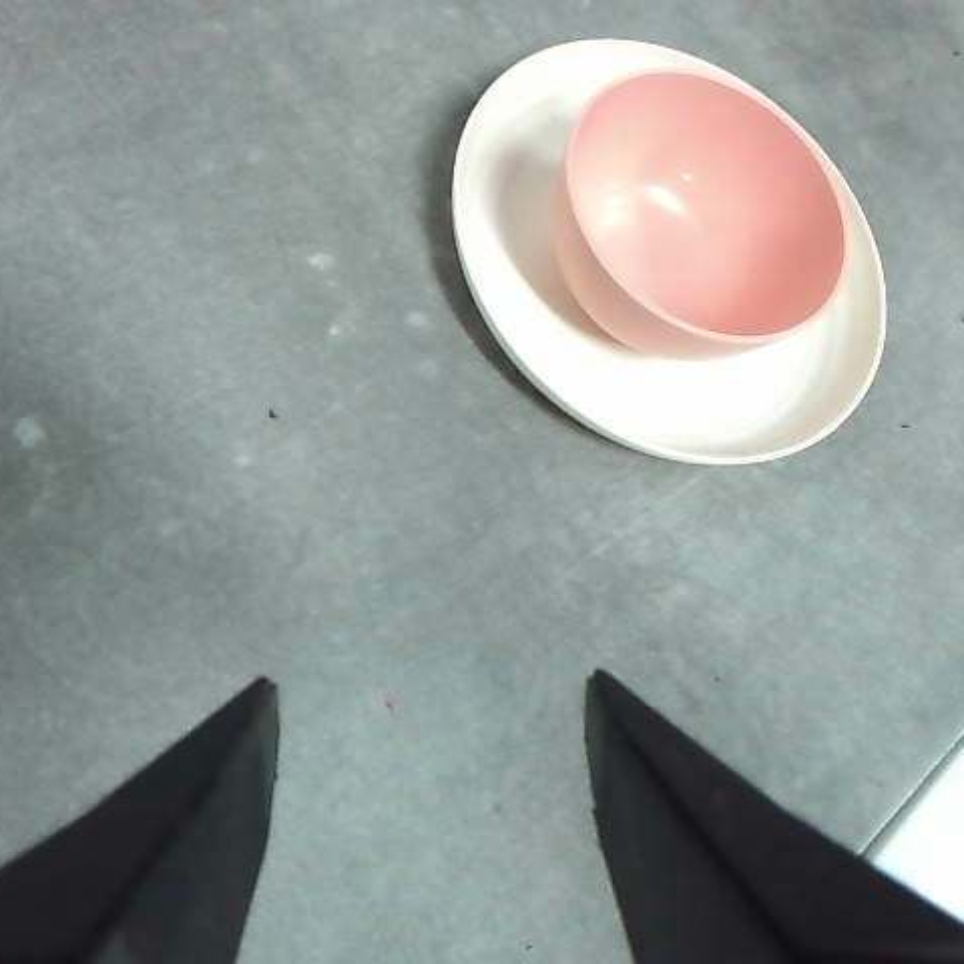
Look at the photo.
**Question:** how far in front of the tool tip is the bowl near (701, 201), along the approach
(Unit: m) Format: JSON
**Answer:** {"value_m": 0.320}

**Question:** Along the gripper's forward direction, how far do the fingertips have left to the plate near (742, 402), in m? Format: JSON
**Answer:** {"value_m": 0.278}

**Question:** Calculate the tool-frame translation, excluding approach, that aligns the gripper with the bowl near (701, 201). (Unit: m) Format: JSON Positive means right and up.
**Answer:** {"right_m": 0.118, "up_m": 0.046}

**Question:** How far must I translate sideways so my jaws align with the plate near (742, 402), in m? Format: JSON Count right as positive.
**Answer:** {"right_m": 0.132}

